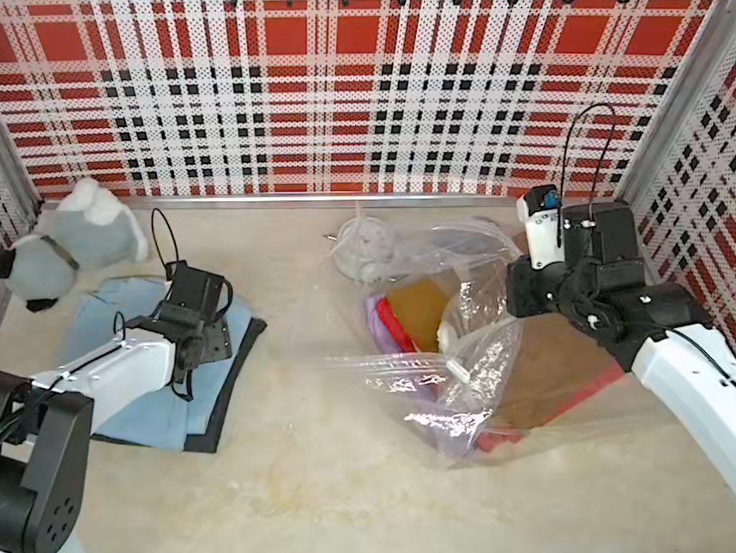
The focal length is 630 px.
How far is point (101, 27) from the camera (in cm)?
99.5
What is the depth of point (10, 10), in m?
0.969
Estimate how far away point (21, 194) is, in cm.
121.5
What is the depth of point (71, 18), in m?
0.985
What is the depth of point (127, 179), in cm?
125.4
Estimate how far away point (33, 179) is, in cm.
123.3
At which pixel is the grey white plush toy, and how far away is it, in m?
(93, 225), 1.078 m
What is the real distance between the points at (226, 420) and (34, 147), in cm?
64.1
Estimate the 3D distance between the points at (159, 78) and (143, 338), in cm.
57.3
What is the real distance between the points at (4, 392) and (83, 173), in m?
0.819
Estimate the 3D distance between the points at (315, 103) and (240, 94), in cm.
13.4
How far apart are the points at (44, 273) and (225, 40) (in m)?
0.486
